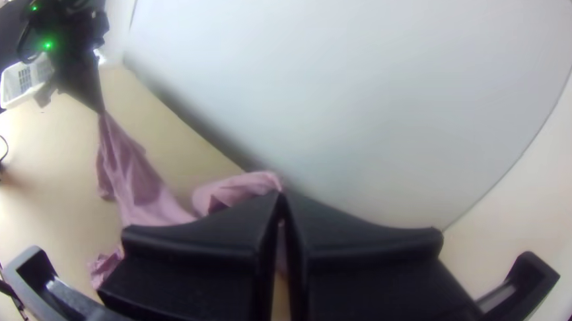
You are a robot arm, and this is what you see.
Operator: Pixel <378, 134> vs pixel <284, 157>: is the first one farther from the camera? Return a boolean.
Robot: false
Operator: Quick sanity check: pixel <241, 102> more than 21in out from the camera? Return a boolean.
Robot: true
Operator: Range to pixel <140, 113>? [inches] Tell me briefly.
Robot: 24.7in.
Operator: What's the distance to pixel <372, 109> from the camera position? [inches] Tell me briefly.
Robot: 24.6in from the camera.
